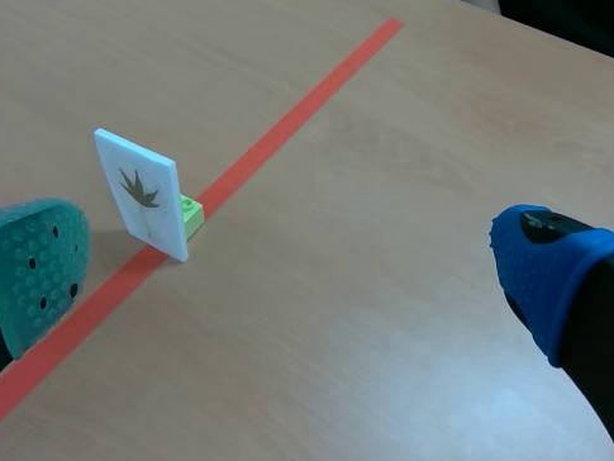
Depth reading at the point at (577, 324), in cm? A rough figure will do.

The z-distance from the camera to the point at (577, 324) is 9 cm.

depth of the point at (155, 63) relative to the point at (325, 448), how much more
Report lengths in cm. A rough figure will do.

Compared with the point at (325, 448), the point at (155, 63) is farther from the lens by 19 cm.

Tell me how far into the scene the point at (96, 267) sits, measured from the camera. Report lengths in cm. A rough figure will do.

The distance from the camera to the point at (96, 267) comes out to 36 cm.

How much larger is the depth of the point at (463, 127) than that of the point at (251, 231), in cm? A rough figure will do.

Seen from the camera, the point at (463, 127) lies further off than the point at (251, 231) by about 8 cm.

